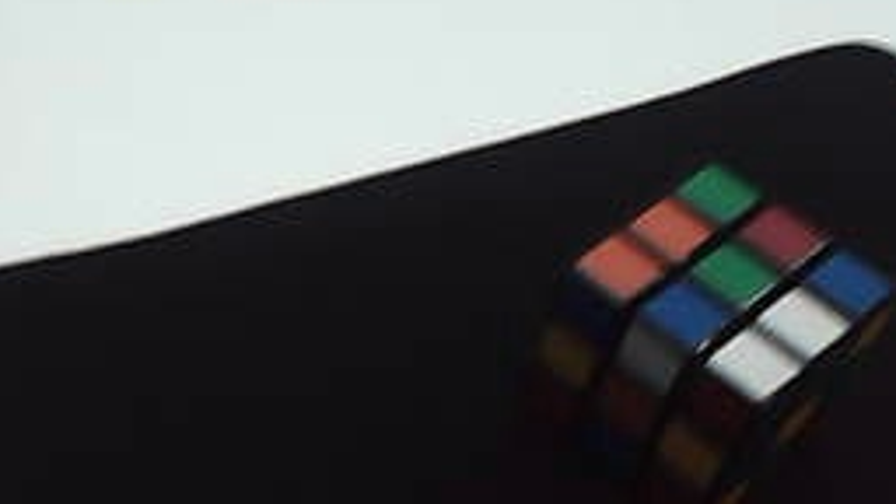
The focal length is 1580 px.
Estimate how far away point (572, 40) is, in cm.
52.5
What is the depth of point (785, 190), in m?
0.481
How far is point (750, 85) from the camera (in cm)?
51.2
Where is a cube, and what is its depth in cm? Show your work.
Location: (701, 334)
Edges: (595, 468), (794, 211)
Size in pixels = √((794 - 595)² + (468 - 211)²) = 325 px
Physical size ≈ 8.0 cm
Depth = focal length · physical size / size in pixels = 1580 · 8.0 / 325 = 38.9 cm
